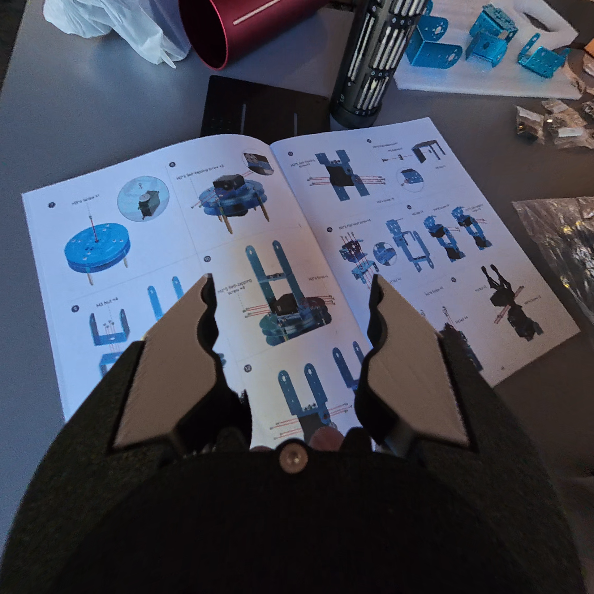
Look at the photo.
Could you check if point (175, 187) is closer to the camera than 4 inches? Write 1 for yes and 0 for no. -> 0
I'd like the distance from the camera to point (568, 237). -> Roughly 11.1 inches
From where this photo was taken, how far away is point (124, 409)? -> Roughly 2.5 inches
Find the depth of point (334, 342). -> Roughly 7.2 inches
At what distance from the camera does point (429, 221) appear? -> Roughly 10.0 inches
